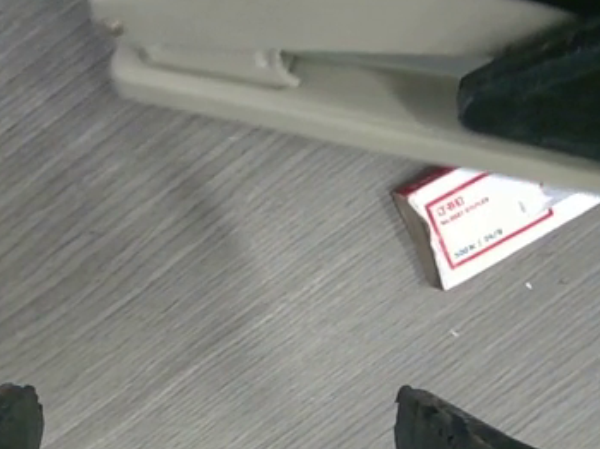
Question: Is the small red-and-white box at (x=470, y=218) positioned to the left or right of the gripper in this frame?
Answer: right

